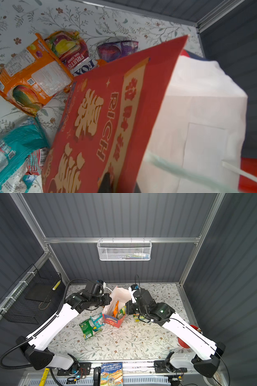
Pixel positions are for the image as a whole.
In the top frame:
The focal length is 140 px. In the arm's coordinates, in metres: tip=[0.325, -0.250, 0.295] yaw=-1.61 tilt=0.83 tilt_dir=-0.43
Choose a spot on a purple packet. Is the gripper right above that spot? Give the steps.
Purple packet: pixel (117, 48)
Going straight down, the gripper lands at: (72, 155)
Offset right in the image ≈ 0.100 m
Offset up in the image ≈ 0.281 m
Image right, in the arm's axes = (cos(yaw), sin(yaw)) = (cos(-1.61), sin(-1.61)) = (-0.039, -0.999)
Image up, in the arm's axes = (-sin(yaw), cos(yaw)) = (0.999, -0.039)
Move = offset right · image right + offset up · image up = 0.100 · (-0.039, -0.999) + 0.281 · (0.999, -0.039) = (0.277, -0.111) m
Target = tip + move = (0.325, -0.250) + (0.277, -0.111) = (0.602, -0.361) m
Distance to move = √(0.277² + (-0.111)²) = 0.298 m
Lined up (within 0.02 m)? 0.298 ≥ 0.02, so no
